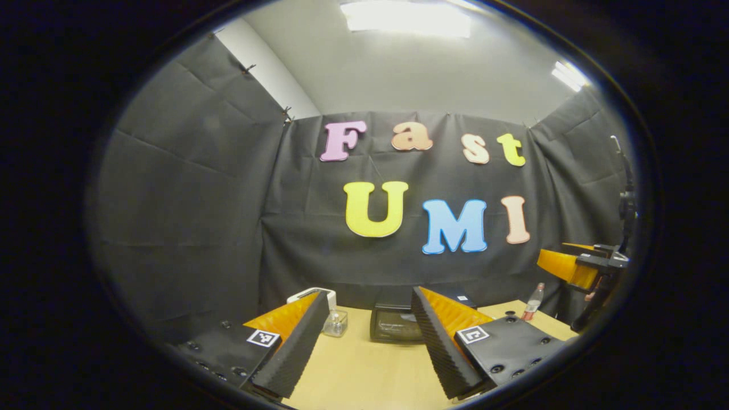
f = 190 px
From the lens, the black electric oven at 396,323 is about 0.489m away.
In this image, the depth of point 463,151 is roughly 1.014m.
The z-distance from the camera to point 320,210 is 1.021m.
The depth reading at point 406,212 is 0.950m.
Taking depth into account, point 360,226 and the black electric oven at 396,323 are 0.585m apart.
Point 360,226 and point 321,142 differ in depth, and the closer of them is point 360,226.
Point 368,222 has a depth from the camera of 0.958m.
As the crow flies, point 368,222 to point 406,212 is 0.212m.
